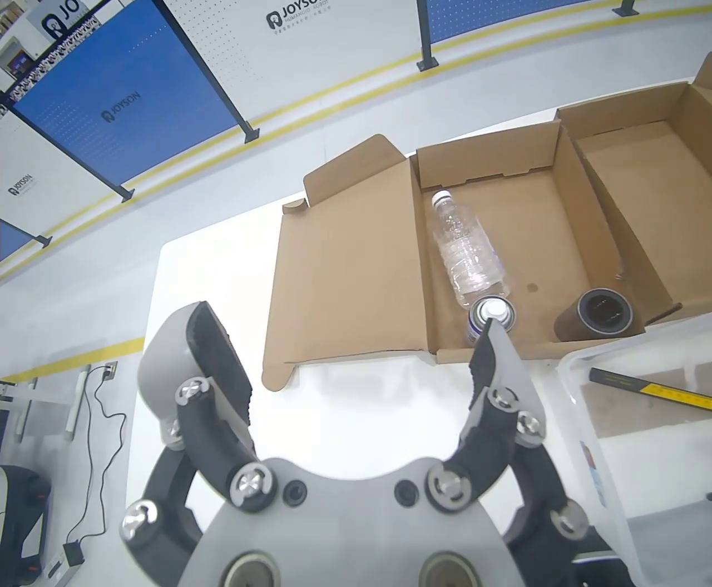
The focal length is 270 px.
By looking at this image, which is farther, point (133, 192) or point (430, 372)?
point (133, 192)

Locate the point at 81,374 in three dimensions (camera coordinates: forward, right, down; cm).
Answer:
(165.4, -178.7, 46.7)

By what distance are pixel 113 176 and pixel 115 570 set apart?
120.56 inches

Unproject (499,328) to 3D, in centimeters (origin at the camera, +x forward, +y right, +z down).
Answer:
(11.1, 6.3, 1.0)

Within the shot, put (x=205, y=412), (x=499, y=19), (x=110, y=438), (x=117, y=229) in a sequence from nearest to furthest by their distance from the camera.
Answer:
(x=205, y=412) < (x=110, y=438) < (x=499, y=19) < (x=117, y=229)

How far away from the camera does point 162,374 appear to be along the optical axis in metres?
0.089

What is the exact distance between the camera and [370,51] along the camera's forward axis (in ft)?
6.003

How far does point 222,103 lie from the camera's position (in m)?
2.002

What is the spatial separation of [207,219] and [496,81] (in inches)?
85.01

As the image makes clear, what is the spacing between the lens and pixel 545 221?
0.378 meters

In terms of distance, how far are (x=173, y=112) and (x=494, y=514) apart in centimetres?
292.2

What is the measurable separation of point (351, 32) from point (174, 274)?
7.018ft

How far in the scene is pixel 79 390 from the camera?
158.9cm

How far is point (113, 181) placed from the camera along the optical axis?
8.109 ft

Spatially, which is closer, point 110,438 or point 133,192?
point 110,438

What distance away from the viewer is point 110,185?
2498 millimetres

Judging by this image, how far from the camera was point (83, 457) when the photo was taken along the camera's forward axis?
4.538 ft

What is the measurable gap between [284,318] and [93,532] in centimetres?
179.0

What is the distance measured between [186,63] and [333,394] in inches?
98.87

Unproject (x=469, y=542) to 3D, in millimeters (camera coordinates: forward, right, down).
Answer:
(51, 24, 48)

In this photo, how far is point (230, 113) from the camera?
2.074 m

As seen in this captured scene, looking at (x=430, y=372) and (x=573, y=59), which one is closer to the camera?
(x=430, y=372)

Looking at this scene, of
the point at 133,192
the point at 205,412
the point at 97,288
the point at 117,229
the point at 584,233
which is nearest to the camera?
the point at 205,412
